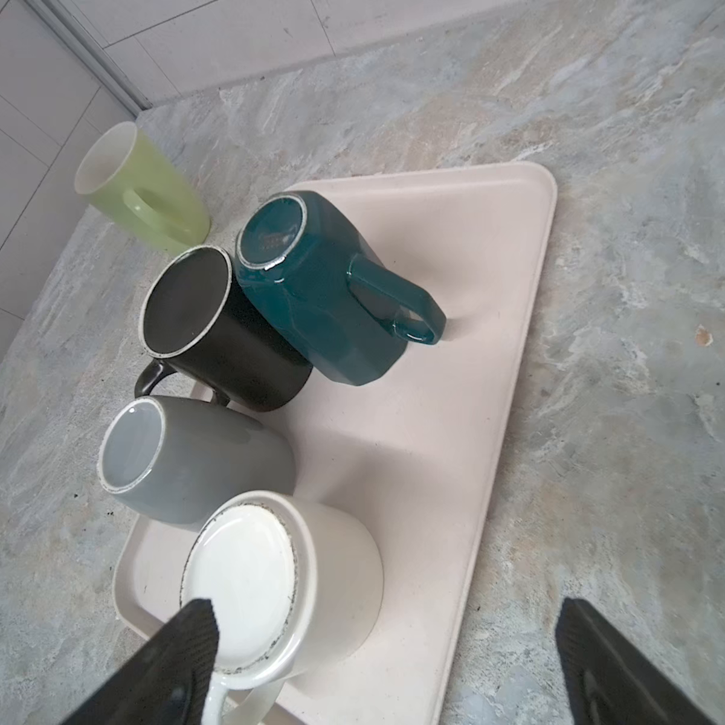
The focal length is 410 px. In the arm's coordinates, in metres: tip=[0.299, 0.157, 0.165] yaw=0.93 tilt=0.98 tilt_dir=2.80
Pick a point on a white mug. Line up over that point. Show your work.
White mug: at (277, 565)
Where the gripper would land: (499, 608)
Offset right in the picture: about -0.087 m
Offset up in the picture: about 0.016 m
Picture right, in the arm's axes = (cos(yaw), sin(yaw)) = (cos(0.93), sin(0.93)) = (0.598, 0.802)
Picture up, in the arm's axes = (-sin(yaw), cos(yaw)) = (-0.802, 0.598)
Move = offset right * picture right + offset up * picture up = -0.087 * (0.598, 0.802) + 0.016 * (-0.802, 0.598) = (-0.065, -0.060) m
Goal = tip + move = (0.299, 0.157) + (-0.065, -0.060) = (0.234, 0.097) m
Length of the move = sqrt((-0.065)^2 + (-0.060)^2) = 0.088 m
Lined up before moving (within 0.02 m)? 0.088 >= 0.02, so no
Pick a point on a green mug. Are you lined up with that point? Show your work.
Green mug: at (151, 188)
Where the gripper would land: (499, 608)
Offset right in the picture: about -0.278 m
Offset up in the picture: about 0.331 m
Picture right, in the arm's axes = (cos(yaw), sin(yaw)) = (cos(0.93), sin(0.93)) = (0.598, 0.802)
Picture up, in the arm's axes = (-sin(yaw), cos(yaw)) = (-0.802, 0.598)
Move = offset right * picture right + offset up * picture up = -0.278 * (0.598, 0.802) + 0.331 * (-0.802, 0.598) = (-0.432, -0.025) m
Goal = tip + move = (0.299, 0.157) + (-0.432, -0.025) = (-0.133, 0.132) m
Length of the move = sqrt((-0.432)^2 + (-0.025)^2) = 0.433 m
Lined up (within 0.02 m)? 0.433 >= 0.02, so no
